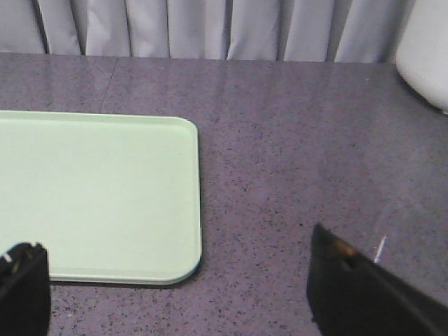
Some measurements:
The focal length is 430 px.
Input: How much left-right adjustment before the fingers are lined up with the rectangular light green tray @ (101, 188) in centimeters?
Output: 7.5 cm left.
Input: Please estimate how far the rectangular light green tray lies ahead of the gripper tips along its pointing axis. In centimeters, please.
Output: Still 31.4 cm.
